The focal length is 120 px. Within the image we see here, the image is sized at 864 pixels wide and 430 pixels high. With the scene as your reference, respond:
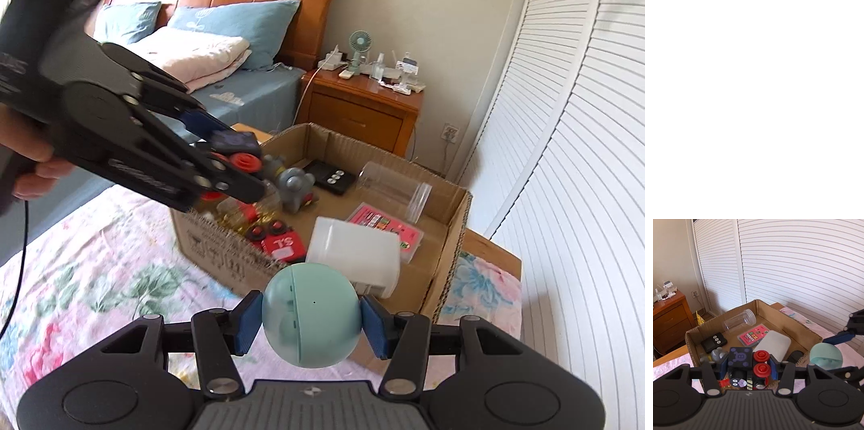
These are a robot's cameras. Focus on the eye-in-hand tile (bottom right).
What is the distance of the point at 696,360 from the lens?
23.5 centimetres

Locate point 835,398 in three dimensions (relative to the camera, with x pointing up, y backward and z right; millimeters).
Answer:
(-39, -47, 43)

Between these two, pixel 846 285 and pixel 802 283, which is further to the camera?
pixel 802 283

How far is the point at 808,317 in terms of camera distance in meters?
0.550

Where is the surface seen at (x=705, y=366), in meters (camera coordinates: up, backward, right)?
(-0.034, -0.087, -0.043)

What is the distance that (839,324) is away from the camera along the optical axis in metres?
0.445

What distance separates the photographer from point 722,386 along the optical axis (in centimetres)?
18.7

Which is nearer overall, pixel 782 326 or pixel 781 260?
pixel 782 326

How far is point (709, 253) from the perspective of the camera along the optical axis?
0.882 metres

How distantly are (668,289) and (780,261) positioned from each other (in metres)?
1.044

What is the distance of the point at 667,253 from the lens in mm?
822

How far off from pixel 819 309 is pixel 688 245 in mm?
1393

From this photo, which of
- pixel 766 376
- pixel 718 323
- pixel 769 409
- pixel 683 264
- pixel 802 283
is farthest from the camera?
pixel 683 264

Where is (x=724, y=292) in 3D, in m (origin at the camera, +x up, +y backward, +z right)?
(0.295, -1.065, -0.314)

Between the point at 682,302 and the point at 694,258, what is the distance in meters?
0.605

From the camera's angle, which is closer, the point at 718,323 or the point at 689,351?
the point at 689,351

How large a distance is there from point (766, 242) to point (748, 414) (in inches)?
24.18

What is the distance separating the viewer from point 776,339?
0.271 metres

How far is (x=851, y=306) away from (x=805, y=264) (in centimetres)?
25.3

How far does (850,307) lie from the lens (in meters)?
0.372

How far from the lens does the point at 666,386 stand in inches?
1.94

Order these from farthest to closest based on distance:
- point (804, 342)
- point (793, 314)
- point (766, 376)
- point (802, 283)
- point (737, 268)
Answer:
1. point (737, 268)
2. point (802, 283)
3. point (793, 314)
4. point (804, 342)
5. point (766, 376)

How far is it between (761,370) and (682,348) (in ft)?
1.074
